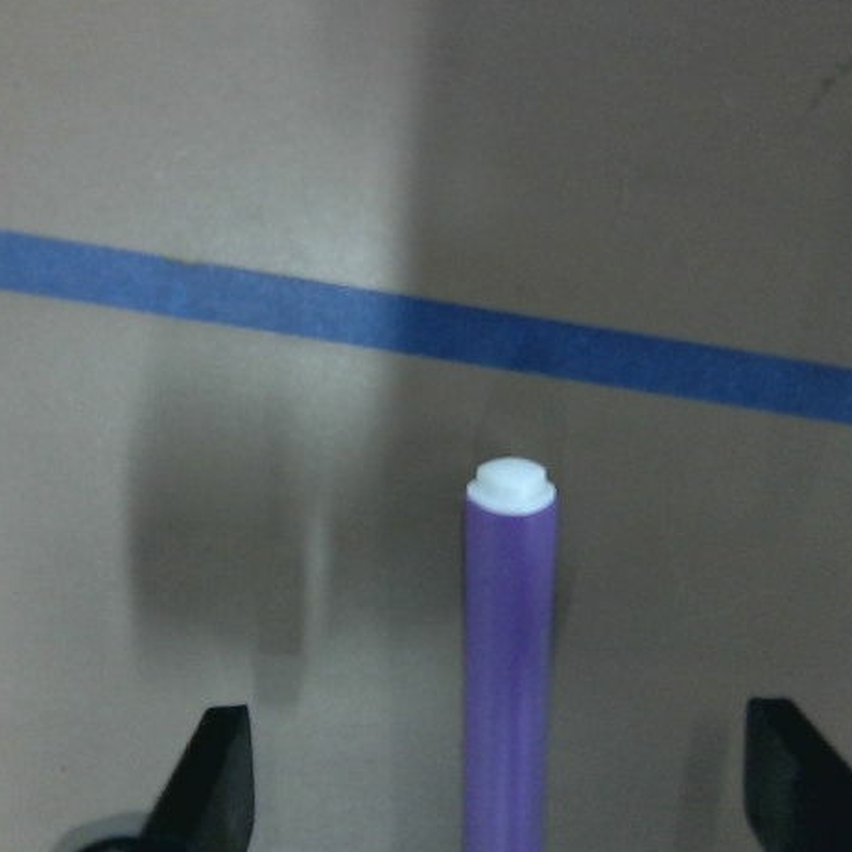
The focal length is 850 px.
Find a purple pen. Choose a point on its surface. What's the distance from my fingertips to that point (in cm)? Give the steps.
Where the fingertips would meet: at (493, 724), depth ~ 16.0 cm
Purple pen: at (509, 530), depth ~ 15.0 cm
Ahead = object depth - fingertip depth = 15.0 - 16.0 = -1.0 cm
Right of the fingertips ~ 0.2 cm
Down from the fingertips ~ -3.8 cm
Distance = sqrt(ahead**2 + right**2 + down**2) = sqrt((-1.0)**2 + 0.2**2 + (-3.8)**2) = 3.9 cm
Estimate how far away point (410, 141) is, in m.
0.138
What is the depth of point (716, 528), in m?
0.157
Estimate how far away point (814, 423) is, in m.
0.152
